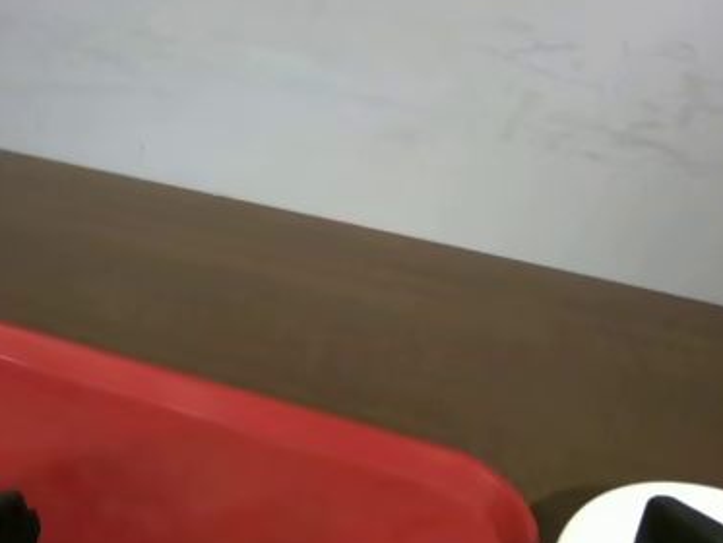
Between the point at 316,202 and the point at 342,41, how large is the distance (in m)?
0.155

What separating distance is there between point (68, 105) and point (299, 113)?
24.8 centimetres

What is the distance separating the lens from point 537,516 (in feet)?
1.078

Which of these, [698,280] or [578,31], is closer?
[578,31]

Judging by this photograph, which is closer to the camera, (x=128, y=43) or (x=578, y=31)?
(x=578, y=31)

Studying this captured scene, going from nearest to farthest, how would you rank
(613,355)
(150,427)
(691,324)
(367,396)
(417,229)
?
(150,427) → (367,396) → (613,355) → (691,324) → (417,229)

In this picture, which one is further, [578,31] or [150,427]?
[578,31]

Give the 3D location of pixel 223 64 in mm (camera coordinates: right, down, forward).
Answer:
(-131, -195, 596)

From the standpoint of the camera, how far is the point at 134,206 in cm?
59.9

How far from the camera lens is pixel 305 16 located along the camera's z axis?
567mm

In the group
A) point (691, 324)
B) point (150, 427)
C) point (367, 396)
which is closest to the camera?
point (150, 427)

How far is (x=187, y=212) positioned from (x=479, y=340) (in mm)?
307

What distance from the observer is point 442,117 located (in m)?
0.583

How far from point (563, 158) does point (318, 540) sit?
16.56 inches

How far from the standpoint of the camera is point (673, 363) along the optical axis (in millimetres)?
496

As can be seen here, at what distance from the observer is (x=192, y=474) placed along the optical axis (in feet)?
1.021

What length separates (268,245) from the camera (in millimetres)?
566

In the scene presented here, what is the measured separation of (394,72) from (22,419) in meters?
0.416

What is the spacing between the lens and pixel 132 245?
52.5cm

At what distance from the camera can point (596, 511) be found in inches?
11.58

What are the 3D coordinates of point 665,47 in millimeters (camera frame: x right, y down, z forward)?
(248, -183, 530)

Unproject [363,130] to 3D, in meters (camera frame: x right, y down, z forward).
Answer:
(0.001, -0.132, 0.601)

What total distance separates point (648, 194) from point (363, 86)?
0.276 m
